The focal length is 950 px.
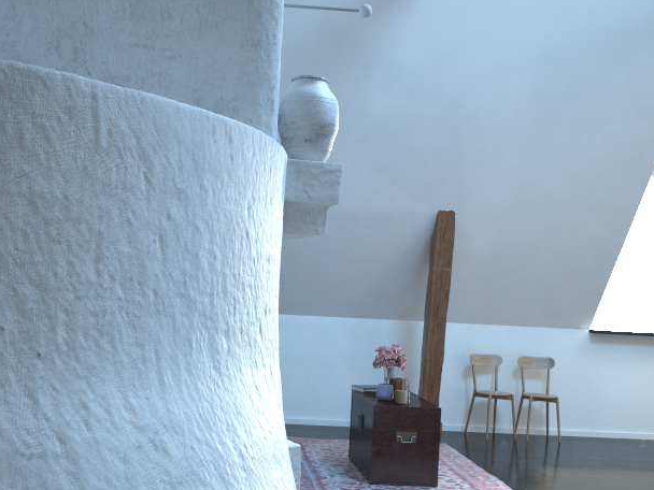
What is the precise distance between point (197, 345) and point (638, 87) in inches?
226

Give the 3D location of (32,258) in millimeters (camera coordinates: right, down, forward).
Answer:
(-561, 25, 1790)

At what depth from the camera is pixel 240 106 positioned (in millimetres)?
2936

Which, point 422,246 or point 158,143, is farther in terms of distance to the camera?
point 422,246

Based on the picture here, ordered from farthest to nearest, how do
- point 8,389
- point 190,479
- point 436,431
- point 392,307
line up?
point 392,307
point 436,431
point 190,479
point 8,389

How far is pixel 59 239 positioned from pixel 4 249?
0.12 metres

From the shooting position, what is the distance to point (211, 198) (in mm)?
2200

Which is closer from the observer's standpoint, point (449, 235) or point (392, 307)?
point (449, 235)

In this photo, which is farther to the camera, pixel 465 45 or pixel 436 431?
pixel 465 45

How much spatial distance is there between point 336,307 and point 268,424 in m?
5.90

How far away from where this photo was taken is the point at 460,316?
27.6 ft

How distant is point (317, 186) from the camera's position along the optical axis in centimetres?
301

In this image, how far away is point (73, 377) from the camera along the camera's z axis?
1827mm

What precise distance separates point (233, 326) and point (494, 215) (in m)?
5.69

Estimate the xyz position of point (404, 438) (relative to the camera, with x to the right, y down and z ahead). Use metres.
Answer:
(0.48, 1.20, 5.91)

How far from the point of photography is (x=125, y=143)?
1.94 metres

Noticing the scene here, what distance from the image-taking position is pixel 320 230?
124 inches

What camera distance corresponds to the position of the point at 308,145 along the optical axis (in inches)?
120

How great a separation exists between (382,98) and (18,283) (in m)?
5.46

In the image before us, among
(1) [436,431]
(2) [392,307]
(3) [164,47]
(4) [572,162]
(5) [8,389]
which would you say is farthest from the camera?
(2) [392,307]

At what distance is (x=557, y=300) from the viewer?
8.37 m

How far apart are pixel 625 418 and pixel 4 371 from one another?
7733 mm

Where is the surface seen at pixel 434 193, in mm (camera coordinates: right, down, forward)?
(838, -400, 7588)
